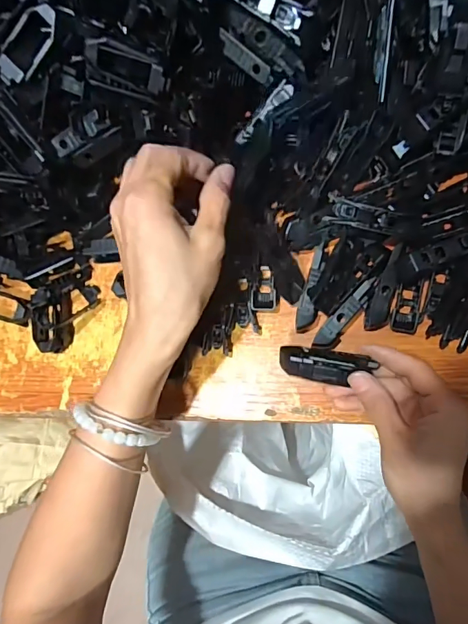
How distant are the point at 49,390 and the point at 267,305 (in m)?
0.187

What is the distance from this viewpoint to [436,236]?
12.54 inches

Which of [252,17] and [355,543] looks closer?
[252,17]

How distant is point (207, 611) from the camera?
14.30 inches

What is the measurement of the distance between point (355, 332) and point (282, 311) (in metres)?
0.059

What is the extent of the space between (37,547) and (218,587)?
0.638 feet

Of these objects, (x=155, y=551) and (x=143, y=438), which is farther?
(x=155, y=551)

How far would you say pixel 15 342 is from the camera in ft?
1.228

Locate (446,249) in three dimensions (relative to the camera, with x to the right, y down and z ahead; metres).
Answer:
(0.154, -0.041, 0.306)

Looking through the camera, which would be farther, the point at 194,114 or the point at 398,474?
the point at 194,114

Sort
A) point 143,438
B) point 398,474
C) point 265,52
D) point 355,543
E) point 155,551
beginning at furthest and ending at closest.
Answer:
point 155,551 > point 355,543 > point 265,52 > point 143,438 > point 398,474

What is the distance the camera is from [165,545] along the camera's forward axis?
0.435 m

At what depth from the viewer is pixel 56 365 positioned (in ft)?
1.191

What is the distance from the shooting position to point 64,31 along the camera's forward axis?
1.015 feet

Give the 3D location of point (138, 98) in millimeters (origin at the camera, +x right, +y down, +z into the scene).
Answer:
(-58, -133, 317)

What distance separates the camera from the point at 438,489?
0.242m

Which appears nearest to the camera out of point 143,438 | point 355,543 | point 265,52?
point 143,438

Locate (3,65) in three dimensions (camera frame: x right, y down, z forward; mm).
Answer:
(-135, -142, 305)

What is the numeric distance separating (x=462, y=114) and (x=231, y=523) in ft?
1.240

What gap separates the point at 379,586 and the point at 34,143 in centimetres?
43.7

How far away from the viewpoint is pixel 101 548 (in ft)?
0.904

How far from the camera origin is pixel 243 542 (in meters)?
0.376

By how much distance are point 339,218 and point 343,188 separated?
0.111 feet
